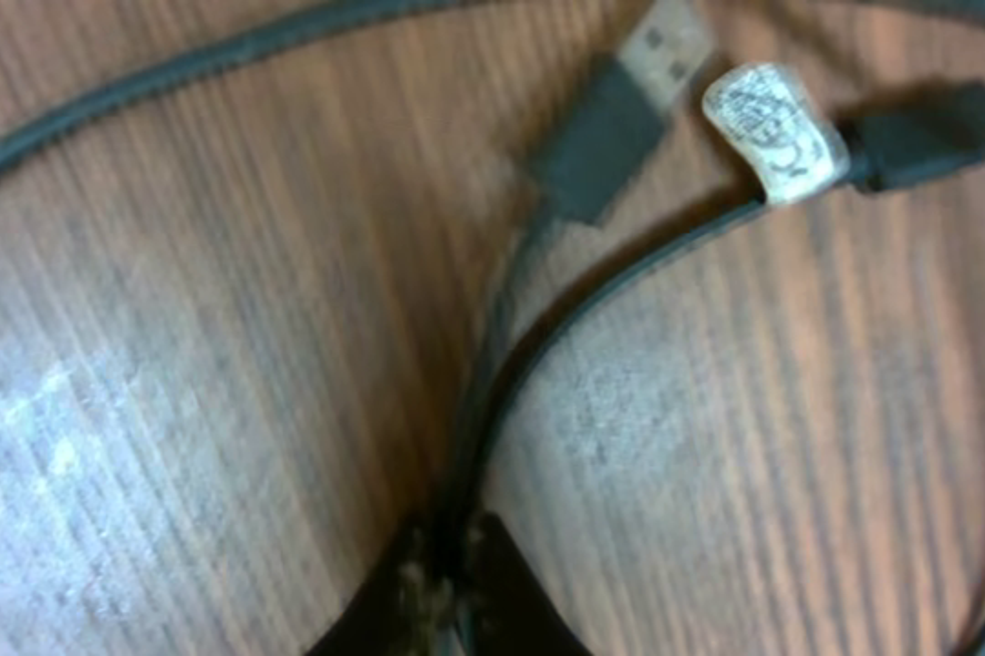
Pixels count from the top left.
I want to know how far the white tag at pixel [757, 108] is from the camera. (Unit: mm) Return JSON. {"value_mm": 81}
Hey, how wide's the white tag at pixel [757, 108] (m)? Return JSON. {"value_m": 0.011}
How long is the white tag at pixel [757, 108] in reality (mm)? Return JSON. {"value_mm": 21}
